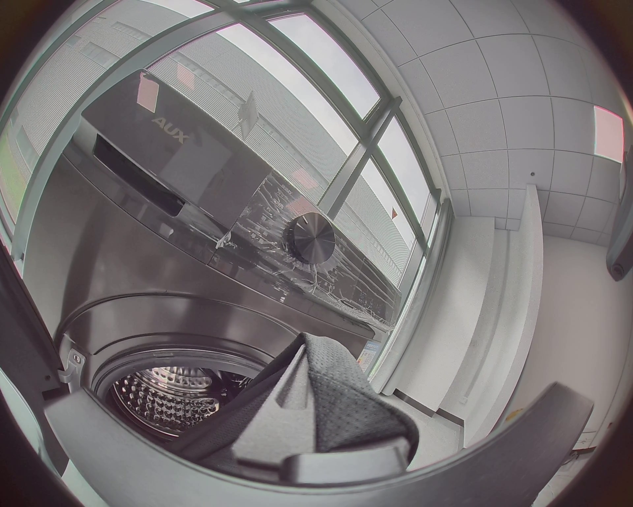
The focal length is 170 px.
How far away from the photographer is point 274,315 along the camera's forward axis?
7.70 inches

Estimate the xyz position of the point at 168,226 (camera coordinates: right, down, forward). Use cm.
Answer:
(-13.2, -2.3, 12.2)

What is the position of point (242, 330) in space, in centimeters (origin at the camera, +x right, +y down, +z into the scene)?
(-8.6, 9.1, 18.1)

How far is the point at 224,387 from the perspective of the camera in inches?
17.12

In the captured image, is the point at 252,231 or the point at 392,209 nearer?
the point at 252,231

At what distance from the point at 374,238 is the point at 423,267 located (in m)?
1.055

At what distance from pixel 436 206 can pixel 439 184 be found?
1.075 feet

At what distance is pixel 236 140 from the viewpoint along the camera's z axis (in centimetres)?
14.6

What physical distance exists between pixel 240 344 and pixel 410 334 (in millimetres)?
2135

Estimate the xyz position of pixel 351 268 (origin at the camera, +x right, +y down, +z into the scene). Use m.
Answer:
(0.053, 0.024, 0.252)

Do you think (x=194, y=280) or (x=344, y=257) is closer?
(x=194, y=280)

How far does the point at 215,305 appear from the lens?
0.159 meters

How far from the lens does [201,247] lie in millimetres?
141

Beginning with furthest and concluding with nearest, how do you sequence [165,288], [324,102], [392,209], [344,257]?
[392,209] → [324,102] → [344,257] → [165,288]

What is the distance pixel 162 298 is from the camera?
0.128m

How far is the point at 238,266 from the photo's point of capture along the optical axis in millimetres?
162

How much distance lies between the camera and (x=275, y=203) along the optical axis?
0.579ft

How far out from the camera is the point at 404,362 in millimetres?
1691

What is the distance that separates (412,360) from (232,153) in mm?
2479

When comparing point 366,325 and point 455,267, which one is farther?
point 455,267

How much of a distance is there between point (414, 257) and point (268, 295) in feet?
7.299

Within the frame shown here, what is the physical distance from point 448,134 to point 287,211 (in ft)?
7.493

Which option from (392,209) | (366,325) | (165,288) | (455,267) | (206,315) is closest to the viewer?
(165,288)
